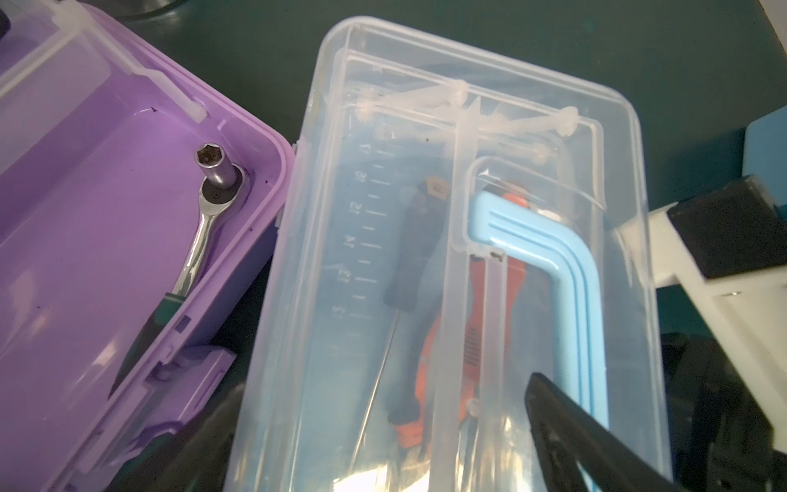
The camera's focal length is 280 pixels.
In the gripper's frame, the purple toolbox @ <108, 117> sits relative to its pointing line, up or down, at 7.3 cm up.
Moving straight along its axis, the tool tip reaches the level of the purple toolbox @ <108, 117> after 14.4 cm.
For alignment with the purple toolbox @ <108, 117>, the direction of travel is left.
